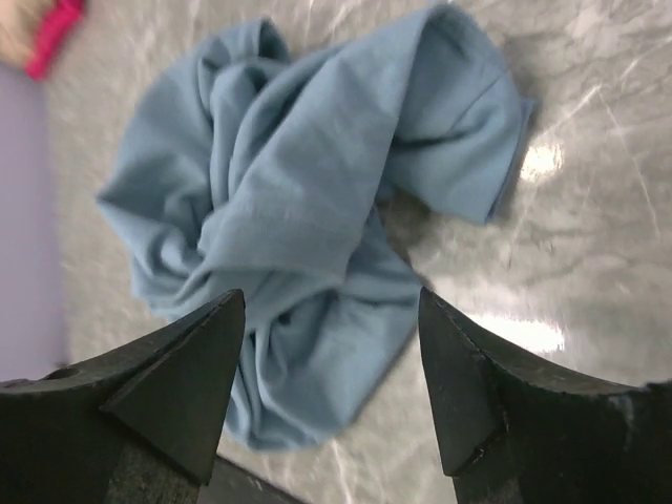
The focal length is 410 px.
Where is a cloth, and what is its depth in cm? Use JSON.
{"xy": [259, 156], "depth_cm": 18.0}
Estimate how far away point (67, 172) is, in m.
0.615
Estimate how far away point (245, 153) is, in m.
0.225
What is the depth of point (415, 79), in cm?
18.5
